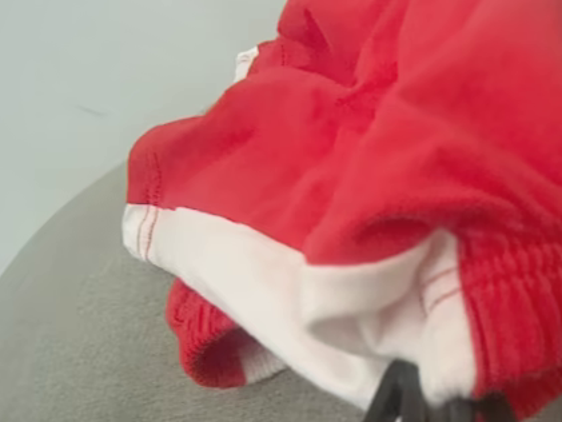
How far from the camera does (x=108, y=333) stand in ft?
1.035

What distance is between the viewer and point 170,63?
2.369 feet

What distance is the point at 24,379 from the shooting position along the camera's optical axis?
36.3cm

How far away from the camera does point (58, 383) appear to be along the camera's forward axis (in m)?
0.328

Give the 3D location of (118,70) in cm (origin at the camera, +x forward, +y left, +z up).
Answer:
(75.1, 15.1, 13.2)

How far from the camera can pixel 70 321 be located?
359mm

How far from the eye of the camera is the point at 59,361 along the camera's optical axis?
1.121ft

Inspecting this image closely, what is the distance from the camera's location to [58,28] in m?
0.744

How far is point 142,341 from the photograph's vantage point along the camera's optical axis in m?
0.288
